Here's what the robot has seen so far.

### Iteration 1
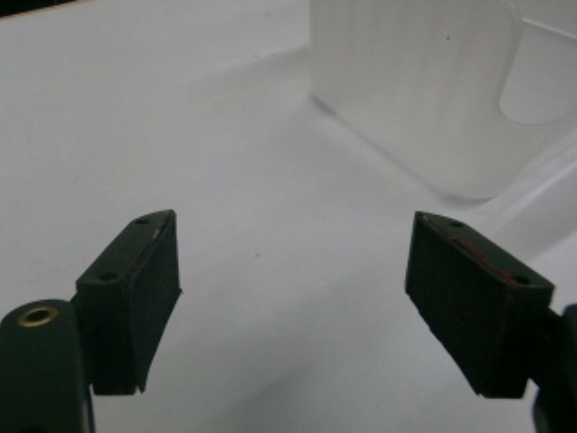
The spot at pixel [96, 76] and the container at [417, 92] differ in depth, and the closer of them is the container at [417, 92].

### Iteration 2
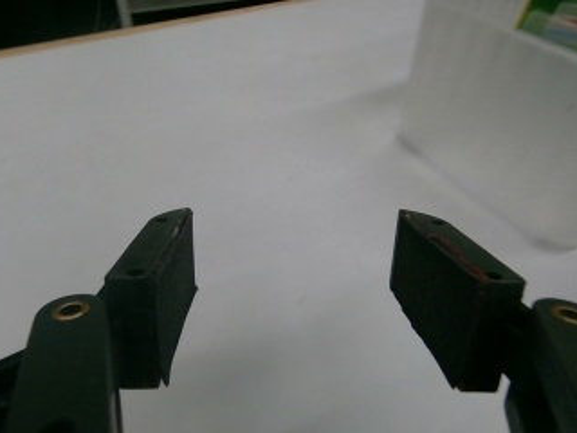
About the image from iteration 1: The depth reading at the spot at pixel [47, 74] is 261mm.
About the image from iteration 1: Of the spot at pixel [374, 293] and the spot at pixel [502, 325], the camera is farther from the spot at pixel [374, 293].
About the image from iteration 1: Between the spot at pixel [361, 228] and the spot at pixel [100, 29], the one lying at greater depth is the spot at pixel [100, 29].
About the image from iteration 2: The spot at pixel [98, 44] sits 343mm from the camera.
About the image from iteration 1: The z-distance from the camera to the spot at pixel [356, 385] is 140mm.
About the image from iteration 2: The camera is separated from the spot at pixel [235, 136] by 266mm.
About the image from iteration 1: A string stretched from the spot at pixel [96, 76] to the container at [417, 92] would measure 211mm.
